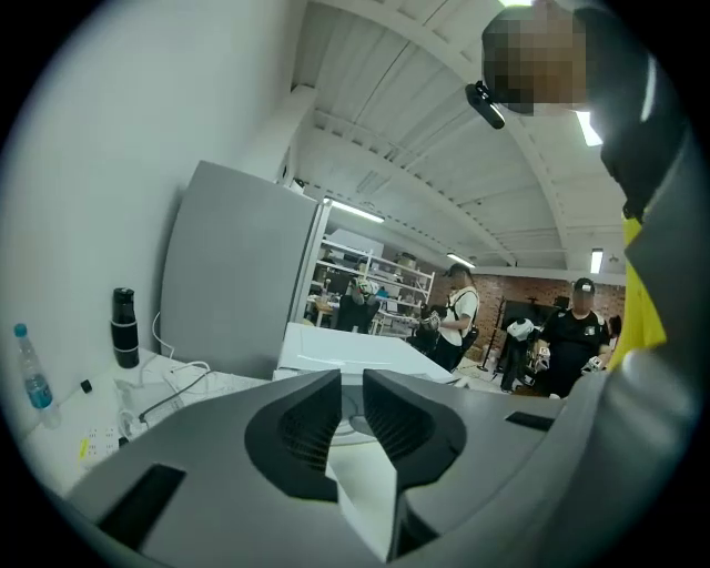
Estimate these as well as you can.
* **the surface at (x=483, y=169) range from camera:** 1465 mm
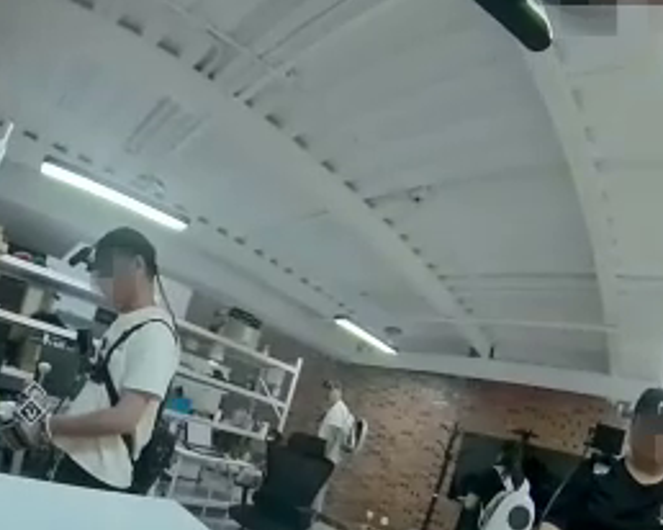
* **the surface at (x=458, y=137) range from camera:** 2357 mm
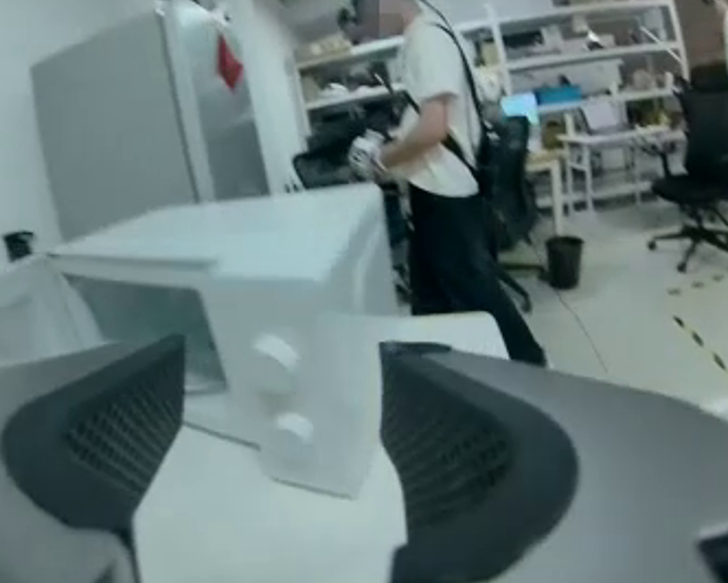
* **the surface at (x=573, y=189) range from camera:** 2971 mm
